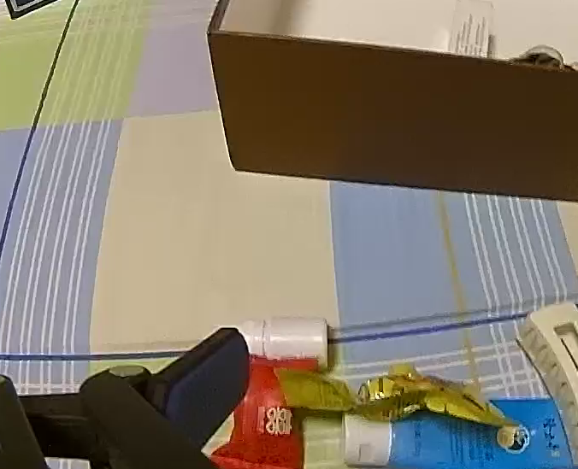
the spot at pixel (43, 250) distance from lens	39.2 cm.
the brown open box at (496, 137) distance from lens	34.3 cm.
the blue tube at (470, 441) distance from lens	31.0 cm.
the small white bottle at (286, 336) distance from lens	33.6 cm.
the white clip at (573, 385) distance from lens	29.6 cm.
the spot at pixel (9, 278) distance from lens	38.3 cm.
